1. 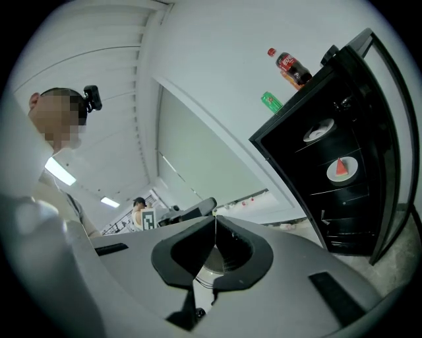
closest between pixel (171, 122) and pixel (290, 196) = pixel (290, 196)
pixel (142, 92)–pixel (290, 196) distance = 2.39 meters
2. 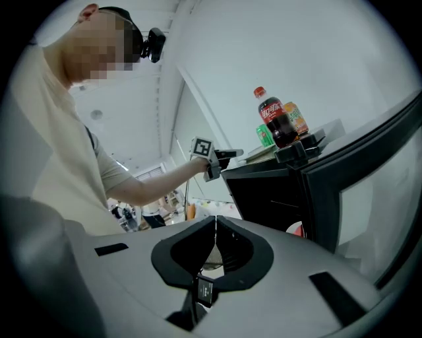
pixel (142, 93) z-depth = 1.35 meters
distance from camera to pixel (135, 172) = 3.67 meters
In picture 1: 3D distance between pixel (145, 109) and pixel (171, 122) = 0.60 meters
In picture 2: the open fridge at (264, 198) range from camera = 0.42 meters
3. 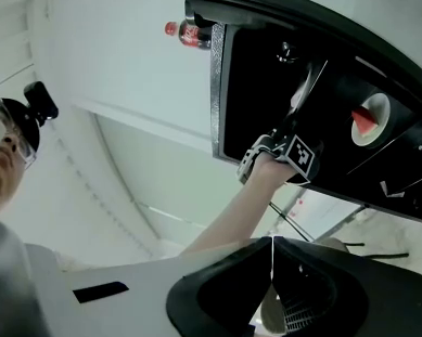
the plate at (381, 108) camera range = 0.23 meters
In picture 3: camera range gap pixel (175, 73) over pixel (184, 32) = 0.46 meters
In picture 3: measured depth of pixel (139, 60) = 0.76 meters
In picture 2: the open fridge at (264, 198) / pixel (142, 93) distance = 2.39 meters
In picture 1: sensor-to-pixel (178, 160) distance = 1.92 meters
